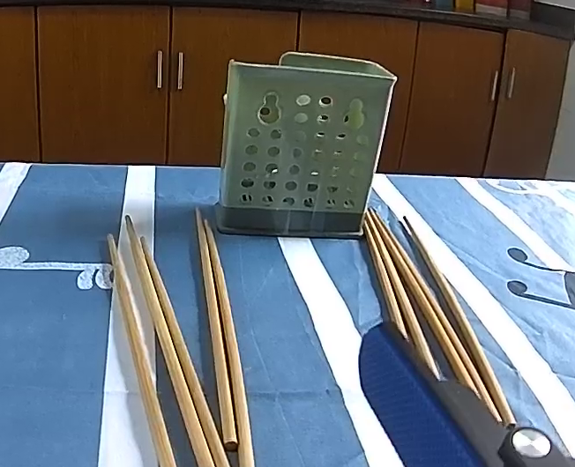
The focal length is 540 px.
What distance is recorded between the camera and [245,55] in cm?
148.8

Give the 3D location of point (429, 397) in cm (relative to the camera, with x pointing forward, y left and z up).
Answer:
(9.8, -2.8, -3.1)

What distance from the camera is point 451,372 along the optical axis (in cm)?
32.6

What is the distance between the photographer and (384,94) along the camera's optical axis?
1.354 feet

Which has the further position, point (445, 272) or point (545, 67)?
point (545, 67)

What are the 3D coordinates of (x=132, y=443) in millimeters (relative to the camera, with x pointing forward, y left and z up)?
(241, 69, -103)

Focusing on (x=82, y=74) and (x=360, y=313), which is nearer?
(x=360, y=313)

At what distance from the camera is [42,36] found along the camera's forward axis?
128.2 cm

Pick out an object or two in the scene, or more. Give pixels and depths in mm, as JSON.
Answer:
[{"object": "green perforated holder", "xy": [303, 150], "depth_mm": 425}]

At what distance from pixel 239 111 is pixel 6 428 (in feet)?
0.899

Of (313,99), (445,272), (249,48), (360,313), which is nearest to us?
(360,313)

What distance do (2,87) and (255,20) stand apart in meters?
0.745

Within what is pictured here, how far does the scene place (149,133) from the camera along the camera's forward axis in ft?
4.957

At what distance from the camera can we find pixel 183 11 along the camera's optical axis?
4.519 feet

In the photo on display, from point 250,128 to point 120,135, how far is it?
3.887ft

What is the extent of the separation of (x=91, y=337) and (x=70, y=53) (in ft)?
4.117

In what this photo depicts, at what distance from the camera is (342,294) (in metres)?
0.390

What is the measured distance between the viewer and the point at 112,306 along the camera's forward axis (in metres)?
0.336
